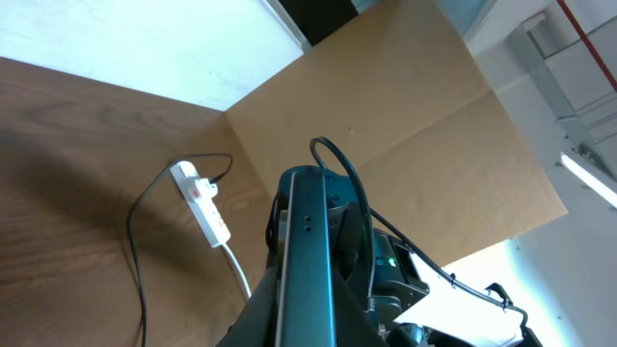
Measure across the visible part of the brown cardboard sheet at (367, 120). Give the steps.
Actual size ≈ 78.1 cm
Endpoints: (320, 44), (454, 260)
Size in the image = √((454 − 320)² + (260 − 44)²) = 254 px
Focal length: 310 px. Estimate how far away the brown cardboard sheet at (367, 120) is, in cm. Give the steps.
Distance from the camera = focal length × actual size ÷ size in the image = 310 × 78.1 ÷ 254 = 95.3 cm
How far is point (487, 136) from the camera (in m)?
0.882
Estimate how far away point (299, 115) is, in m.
1.030
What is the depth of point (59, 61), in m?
0.539
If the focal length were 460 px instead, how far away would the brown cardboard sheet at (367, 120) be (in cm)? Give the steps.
Distance from the camera = focal length × actual size ÷ size in the image = 460 × 78.1 ÷ 254 = 141.4 cm
